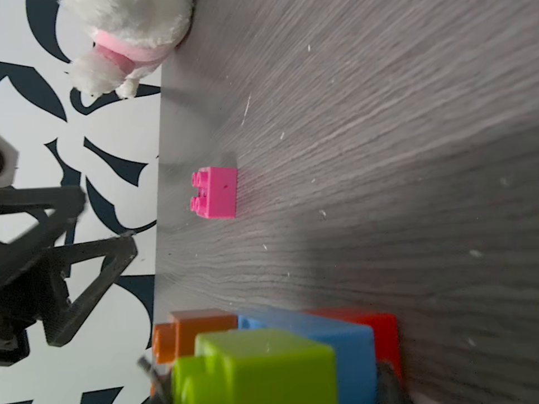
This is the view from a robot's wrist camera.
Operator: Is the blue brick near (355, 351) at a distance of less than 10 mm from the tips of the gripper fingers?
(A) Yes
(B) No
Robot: B
